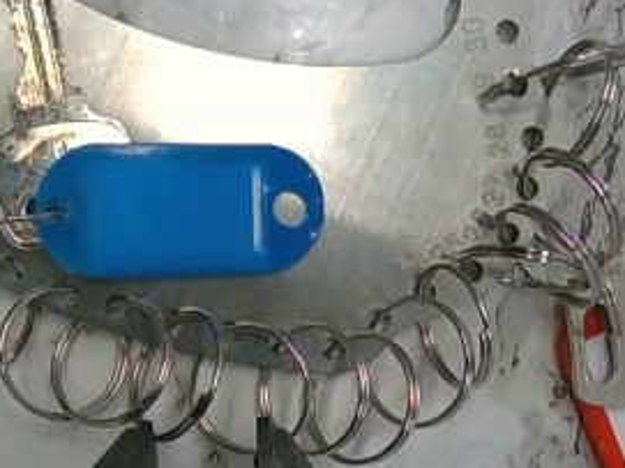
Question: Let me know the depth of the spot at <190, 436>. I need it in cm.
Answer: around 16 cm

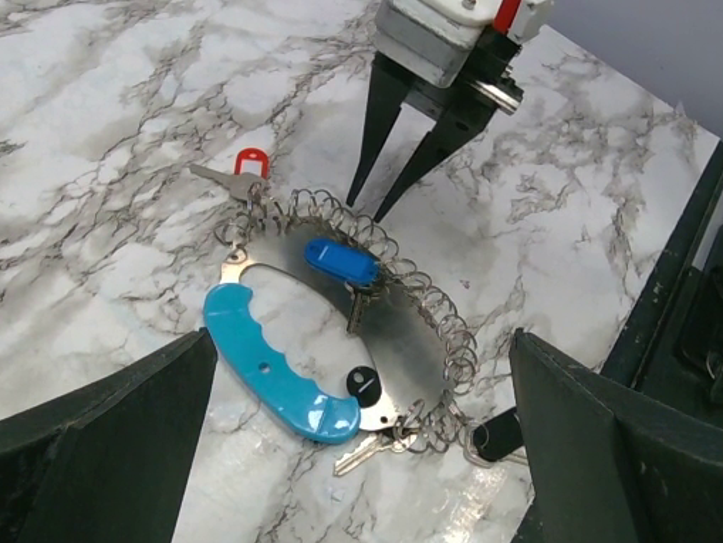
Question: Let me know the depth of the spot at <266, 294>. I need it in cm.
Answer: around 34 cm

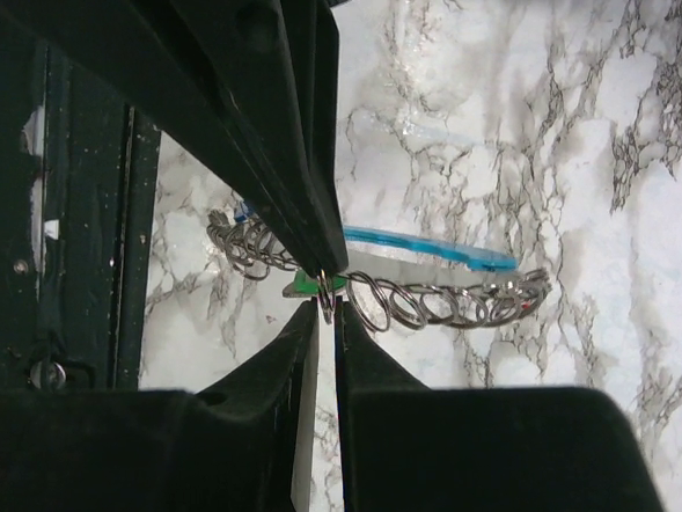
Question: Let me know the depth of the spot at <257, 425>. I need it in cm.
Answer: around 6 cm

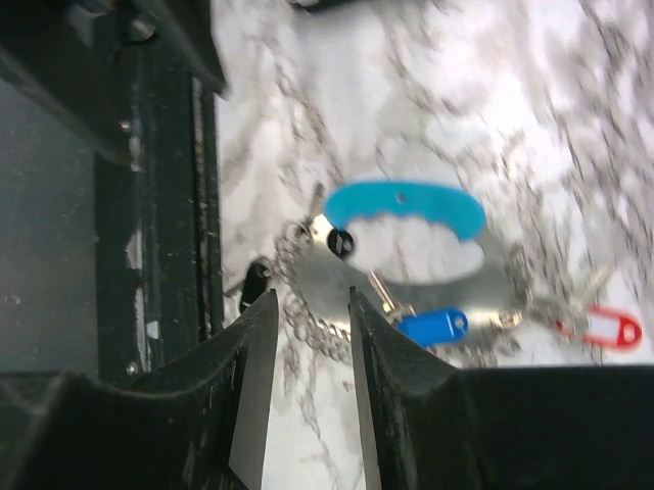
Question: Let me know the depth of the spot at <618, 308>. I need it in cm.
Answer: around 24 cm

